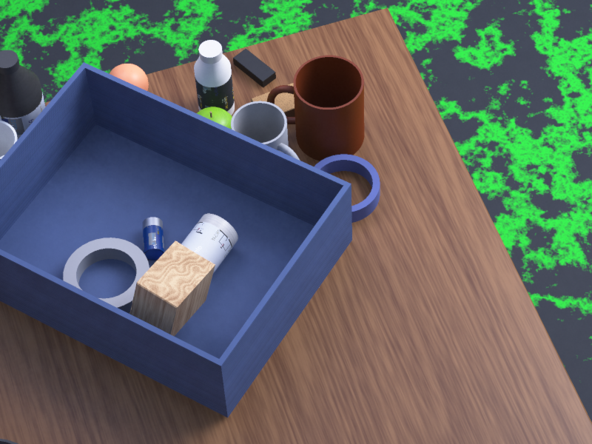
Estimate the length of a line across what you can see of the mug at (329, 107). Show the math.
Real size ≈ 13.7 cm
Endpoints: (300, 66), (358, 149)
Size in the image = √((358 - 300)² + (149 - 66)²) = 101 px
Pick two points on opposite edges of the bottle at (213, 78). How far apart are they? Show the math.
Real size ≈ 4.7 cm
Endpoints: (196, 80), (231, 76)
Size in the image = √((231 - 196)² + (80 - 76)²) = 35 px
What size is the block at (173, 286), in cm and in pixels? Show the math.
Real size ≈ 10.1 cm
Endpoints: (151, 324), (194, 252)
Size in the image = √((194 - 151)² + (324 - 252)²) = 84 px
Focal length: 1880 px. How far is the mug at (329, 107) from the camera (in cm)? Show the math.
Depth = focal length · real size / size in the image = 1880 · 13.7 / 101 = 255.0 cm
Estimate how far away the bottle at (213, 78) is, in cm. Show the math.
Depth = focal length · real size / size in the image = 1880 · 4.7 / 35 = 252.5 cm
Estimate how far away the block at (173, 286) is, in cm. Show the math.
Depth = focal length · real size / size in the image = 1880 · 10.1 / 84 = 226.0 cm
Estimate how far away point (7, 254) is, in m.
2.268
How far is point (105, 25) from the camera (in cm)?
352.1
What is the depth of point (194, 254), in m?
2.272
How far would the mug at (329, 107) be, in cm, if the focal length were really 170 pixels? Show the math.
Depth = focal length · real size / size in the image = 170 · 13.7 / 101 = 23.1 cm
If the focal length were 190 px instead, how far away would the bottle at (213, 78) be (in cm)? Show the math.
Depth = focal length · real size / size in the image = 190 · 4.7 / 35 = 25.5 cm
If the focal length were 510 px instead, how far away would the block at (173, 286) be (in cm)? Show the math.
Depth = focal length · real size / size in the image = 510 · 10.1 / 84 = 61.3 cm
